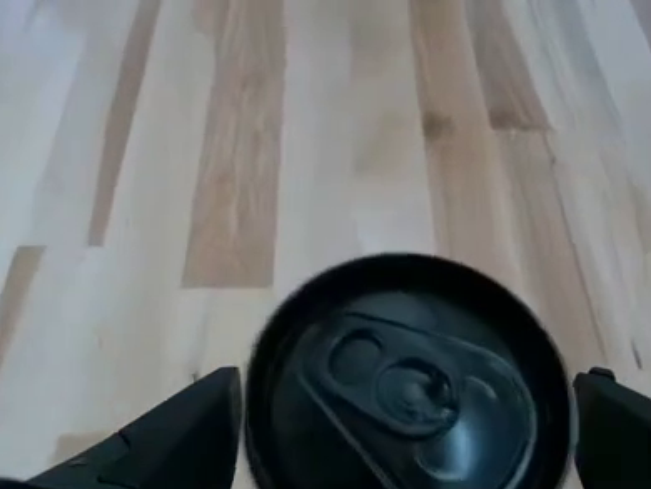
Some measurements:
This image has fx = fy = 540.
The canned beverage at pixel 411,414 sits 0.009 metres from the gripper's fingertips.
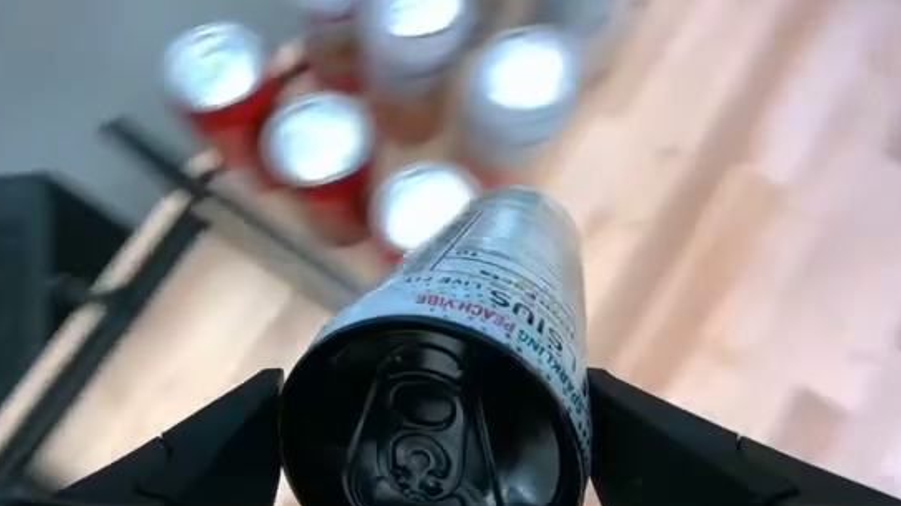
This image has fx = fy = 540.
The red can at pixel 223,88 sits 0.276 metres from the gripper's fingertips.
